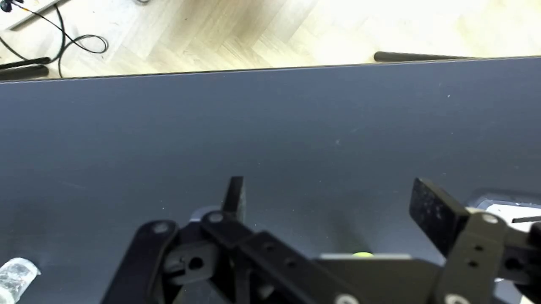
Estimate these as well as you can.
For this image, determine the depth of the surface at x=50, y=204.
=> Roughly 48.3 cm.
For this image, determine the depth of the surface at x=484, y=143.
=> Roughly 54.3 cm.
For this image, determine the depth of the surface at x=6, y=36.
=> Roughly 122.7 cm.
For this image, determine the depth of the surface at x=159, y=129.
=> Roughly 46.4 cm.
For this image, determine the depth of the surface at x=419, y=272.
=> Roughly 9.0 cm.
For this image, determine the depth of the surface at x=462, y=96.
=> Roughly 50.7 cm.
